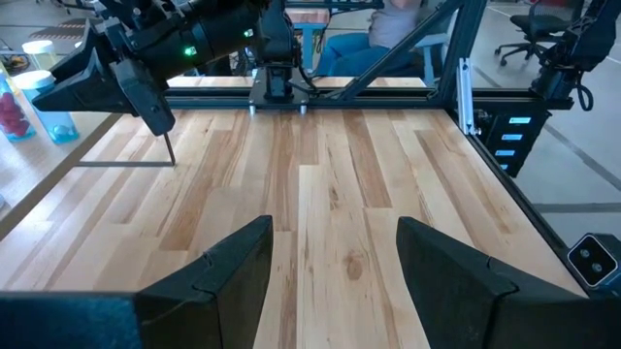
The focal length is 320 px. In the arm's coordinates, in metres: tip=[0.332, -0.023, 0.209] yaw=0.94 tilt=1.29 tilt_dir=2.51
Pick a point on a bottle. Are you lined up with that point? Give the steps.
Bottle: pixel (33, 81)
Where the gripper would land if lowered vertically: below the image
Gap right in the image ≈ -0.248 m
Gap up in the image ≈ 0.182 m
Image right, in the arm's axes = (cos(yaw), sin(yaw)) = (cos(0.94), sin(0.94)) = (0.590, 0.808)
Image up, in the arm's axes = (-sin(yaw), cos(yaw)) = (-0.808, 0.590)
Move = gap right · image right + gap up · image up = -0.248 · (0.590, 0.808) + 0.182 · (-0.808, 0.590) = (-0.293, -0.093) m
Target = tip + move = (0.332, -0.023) + (-0.293, -0.093) = (0.039, -0.116) m
Length of the move = √((-0.293)² + (-0.093)²) = 0.307 m
Lined up (within 0.02 m)? 0.307 ≥ 0.02, so no
